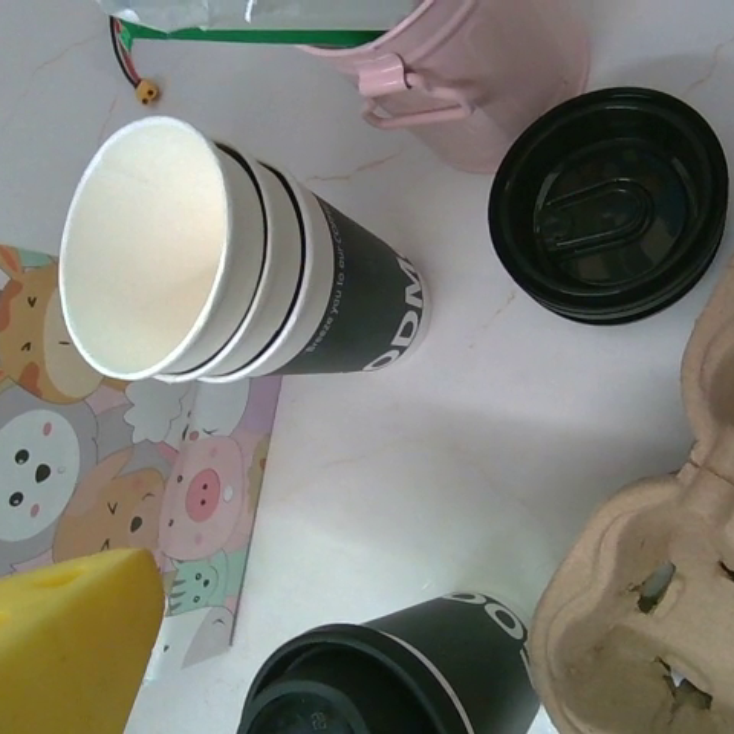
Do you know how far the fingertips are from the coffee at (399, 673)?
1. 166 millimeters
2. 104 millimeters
2.
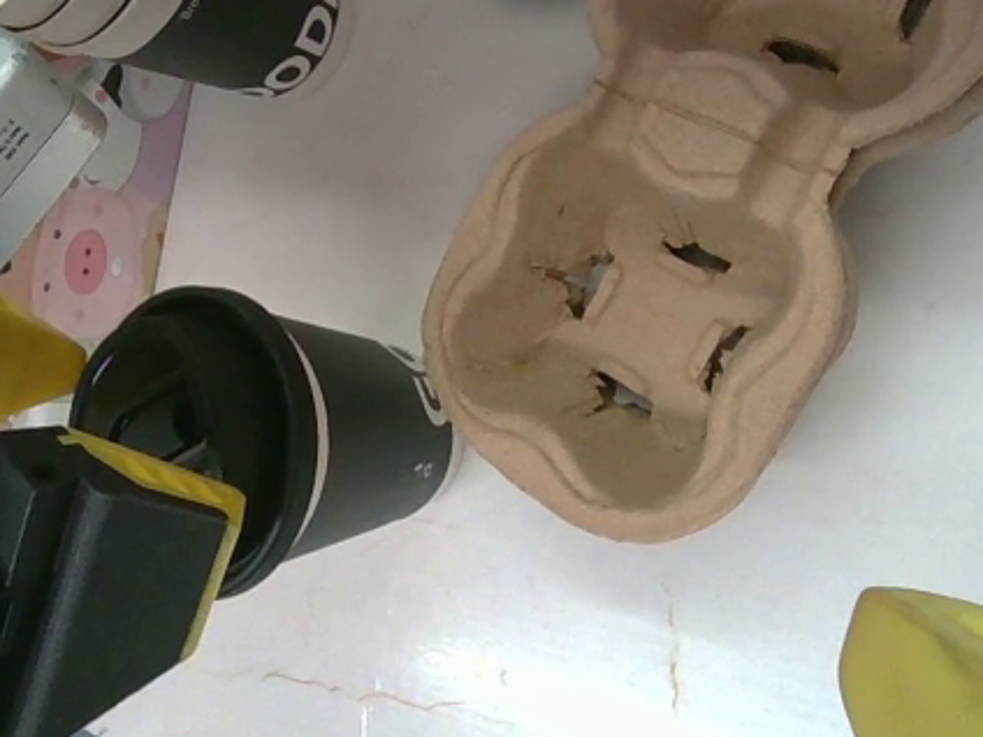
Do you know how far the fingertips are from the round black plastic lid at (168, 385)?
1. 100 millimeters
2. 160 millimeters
2.
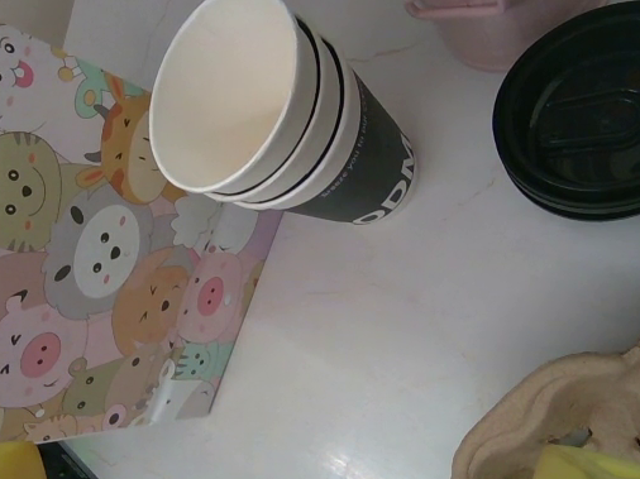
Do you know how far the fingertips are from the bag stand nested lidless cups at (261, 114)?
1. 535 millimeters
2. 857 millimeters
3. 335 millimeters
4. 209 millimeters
4.
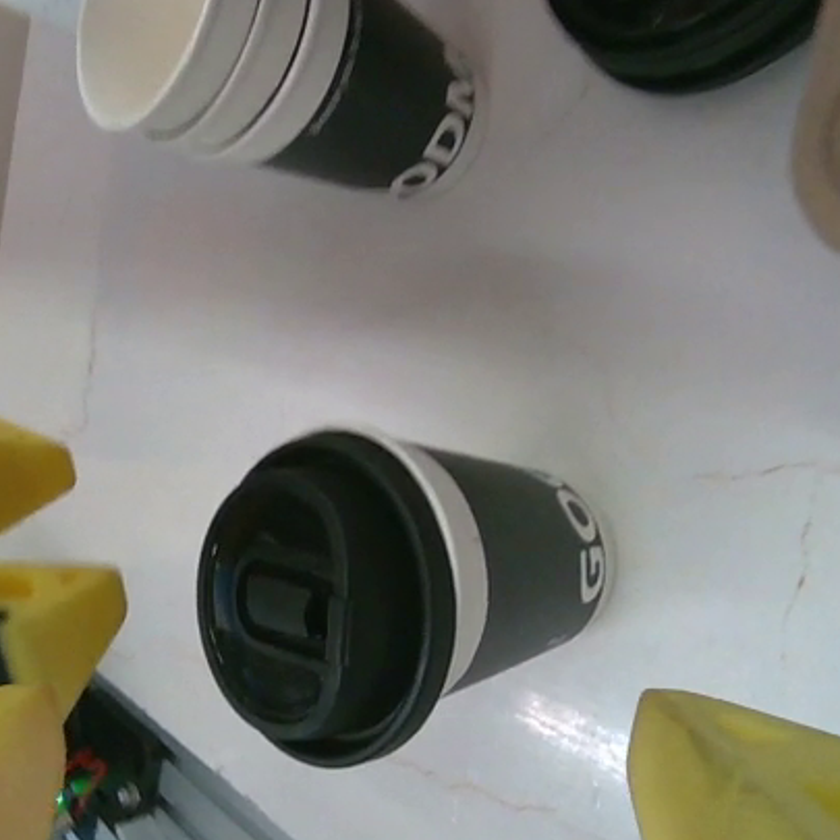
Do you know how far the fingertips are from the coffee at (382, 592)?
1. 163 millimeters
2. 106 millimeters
2.
